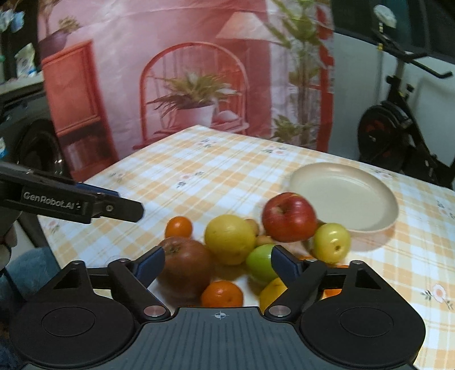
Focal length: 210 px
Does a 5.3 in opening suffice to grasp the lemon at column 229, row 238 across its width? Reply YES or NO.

YES

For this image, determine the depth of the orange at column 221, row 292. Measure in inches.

6.9 in

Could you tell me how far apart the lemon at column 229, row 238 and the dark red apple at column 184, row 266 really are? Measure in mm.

53 mm

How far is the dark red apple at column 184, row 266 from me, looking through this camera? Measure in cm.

18.4 cm

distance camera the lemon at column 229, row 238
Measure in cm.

20.8 cm

